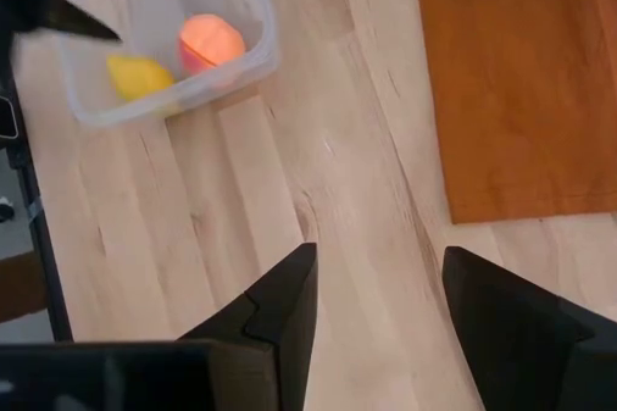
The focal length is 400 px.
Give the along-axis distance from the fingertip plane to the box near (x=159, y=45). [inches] 11 inches.
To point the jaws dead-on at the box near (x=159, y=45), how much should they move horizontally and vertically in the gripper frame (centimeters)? Left by 17 centimeters, up by 6 centimeters.
